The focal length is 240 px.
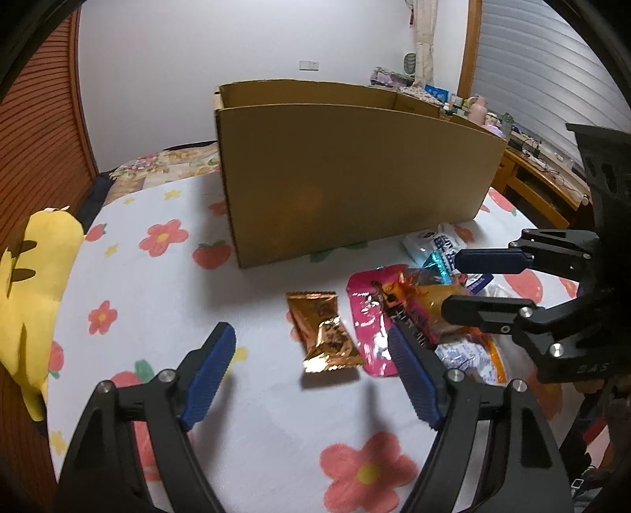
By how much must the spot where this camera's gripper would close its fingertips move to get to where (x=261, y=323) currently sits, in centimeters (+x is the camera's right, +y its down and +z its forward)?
(-3.4, 0.6, 2.5)

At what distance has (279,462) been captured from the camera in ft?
0.310

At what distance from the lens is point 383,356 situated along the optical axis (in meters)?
0.144

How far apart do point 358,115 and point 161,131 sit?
6.581ft

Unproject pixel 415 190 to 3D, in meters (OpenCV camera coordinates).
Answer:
(0.089, -0.063, 0.191)

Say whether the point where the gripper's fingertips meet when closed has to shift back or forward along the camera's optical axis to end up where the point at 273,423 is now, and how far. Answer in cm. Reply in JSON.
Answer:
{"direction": "back", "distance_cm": 2.0}

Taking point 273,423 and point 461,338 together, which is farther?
point 461,338

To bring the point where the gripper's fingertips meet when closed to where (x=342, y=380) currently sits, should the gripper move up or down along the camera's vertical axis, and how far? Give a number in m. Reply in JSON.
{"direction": "down", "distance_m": 0.036}

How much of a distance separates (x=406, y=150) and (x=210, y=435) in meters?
0.224

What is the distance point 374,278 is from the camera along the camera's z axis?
7.23 inches

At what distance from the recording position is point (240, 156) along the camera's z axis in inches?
4.75

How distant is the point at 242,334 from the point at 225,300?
0.032m

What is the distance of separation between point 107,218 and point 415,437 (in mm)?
385

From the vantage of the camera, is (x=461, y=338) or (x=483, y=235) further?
(x=483, y=235)

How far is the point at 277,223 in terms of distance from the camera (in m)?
0.166

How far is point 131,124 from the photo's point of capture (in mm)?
1239

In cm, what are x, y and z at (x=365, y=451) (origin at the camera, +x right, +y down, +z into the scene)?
(2.8, 10.4, 10.1)

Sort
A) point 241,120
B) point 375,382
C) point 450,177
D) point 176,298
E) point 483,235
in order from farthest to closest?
point 483,235
point 450,177
point 176,298
point 375,382
point 241,120

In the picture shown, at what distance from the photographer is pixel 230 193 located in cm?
13.6

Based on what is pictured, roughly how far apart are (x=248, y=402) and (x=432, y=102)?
2.051 m

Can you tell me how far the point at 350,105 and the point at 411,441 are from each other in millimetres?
198

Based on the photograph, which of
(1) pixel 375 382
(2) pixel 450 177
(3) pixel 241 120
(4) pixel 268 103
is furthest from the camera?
(4) pixel 268 103

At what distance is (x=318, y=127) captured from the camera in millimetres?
123

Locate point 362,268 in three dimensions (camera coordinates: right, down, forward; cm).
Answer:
(4.0, 0.6, 19.8)

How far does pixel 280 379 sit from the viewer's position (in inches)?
5.11

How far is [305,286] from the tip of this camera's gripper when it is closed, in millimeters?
53

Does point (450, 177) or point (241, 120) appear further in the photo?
point (450, 177)
